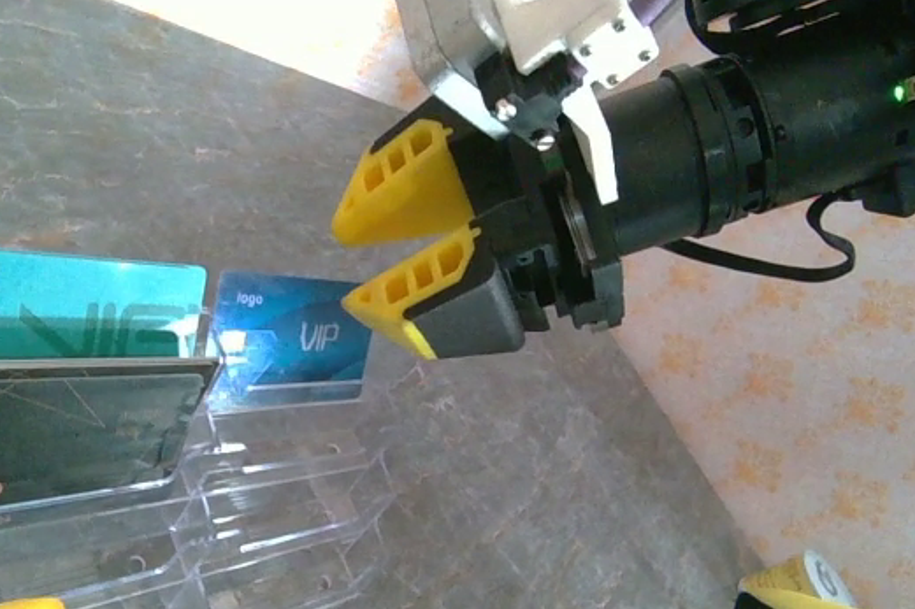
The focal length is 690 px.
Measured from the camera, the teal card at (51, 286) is 208 mm away.
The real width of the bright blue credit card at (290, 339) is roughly 56 mm.
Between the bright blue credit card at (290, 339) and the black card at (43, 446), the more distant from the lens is the bright blue credit card.
